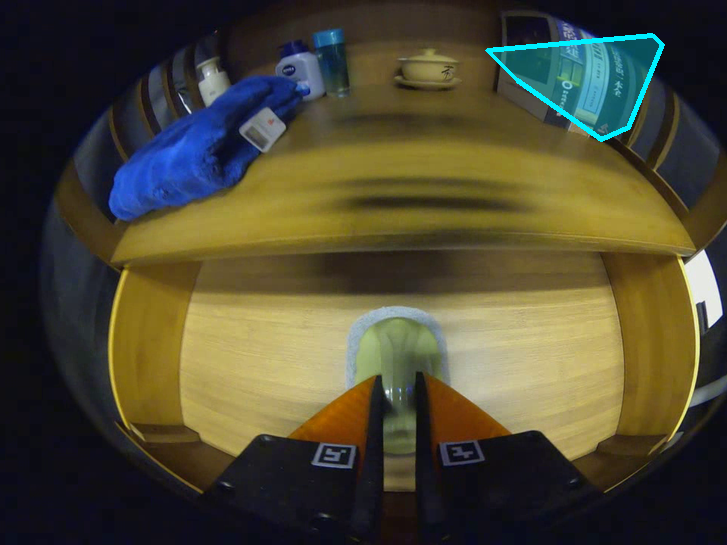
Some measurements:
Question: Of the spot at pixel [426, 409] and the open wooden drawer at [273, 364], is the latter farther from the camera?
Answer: Yes

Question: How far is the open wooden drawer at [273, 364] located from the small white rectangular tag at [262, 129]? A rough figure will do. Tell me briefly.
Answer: Roughly 23 centimetres in a straight line.

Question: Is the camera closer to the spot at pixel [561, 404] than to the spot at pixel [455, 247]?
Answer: No

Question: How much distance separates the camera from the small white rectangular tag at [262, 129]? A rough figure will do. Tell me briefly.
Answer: Somewhere near 16 centimetres.

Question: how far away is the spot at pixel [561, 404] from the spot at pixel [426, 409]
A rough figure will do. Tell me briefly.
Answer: I get 16 centimetres.

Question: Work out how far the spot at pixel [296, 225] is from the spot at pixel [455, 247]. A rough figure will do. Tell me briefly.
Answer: That's roughly 8 centimetres.

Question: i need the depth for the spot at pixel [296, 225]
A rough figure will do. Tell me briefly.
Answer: It's about 12 centimetres away.

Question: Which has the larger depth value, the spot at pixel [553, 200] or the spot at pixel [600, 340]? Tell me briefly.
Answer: It would be the spot at pixel [600, 340].

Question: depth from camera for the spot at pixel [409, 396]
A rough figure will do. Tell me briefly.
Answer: Maybe 12 centimetres.

